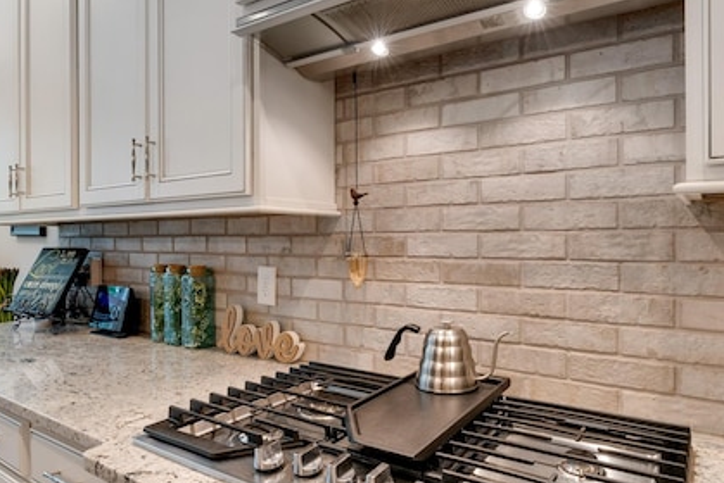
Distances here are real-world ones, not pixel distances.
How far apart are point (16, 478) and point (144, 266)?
1.05 m

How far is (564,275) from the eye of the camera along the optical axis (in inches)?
47.2

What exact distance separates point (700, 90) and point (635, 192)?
14.1 inches

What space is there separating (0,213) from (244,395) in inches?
71.3

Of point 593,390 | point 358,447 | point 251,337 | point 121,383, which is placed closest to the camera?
point 358,447

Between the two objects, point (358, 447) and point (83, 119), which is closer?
point (358, 447)

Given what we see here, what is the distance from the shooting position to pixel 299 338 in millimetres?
1712

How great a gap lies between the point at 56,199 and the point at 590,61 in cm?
196

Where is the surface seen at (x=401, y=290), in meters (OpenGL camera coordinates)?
(0.12, -0.14, -1.49)

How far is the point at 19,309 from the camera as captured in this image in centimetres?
240

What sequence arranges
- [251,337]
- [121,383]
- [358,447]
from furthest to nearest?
[251,337] → [121,383] → [358,447]

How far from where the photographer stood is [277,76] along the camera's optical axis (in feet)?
4.83

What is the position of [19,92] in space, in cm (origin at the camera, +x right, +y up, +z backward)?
(-144, 63, -228)

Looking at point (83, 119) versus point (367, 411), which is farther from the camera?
point (83, 119)

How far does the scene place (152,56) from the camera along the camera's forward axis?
5.51ft

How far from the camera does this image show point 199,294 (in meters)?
1.94

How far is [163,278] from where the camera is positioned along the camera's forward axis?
2.05 meters

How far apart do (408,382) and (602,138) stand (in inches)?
28.7

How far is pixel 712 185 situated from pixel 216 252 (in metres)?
1.66

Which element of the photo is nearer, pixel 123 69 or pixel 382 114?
pixel 382 114

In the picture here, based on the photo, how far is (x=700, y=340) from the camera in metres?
1.03

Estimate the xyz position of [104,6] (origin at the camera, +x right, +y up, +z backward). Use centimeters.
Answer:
(-90, 83, -188)

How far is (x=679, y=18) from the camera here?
1.04 m
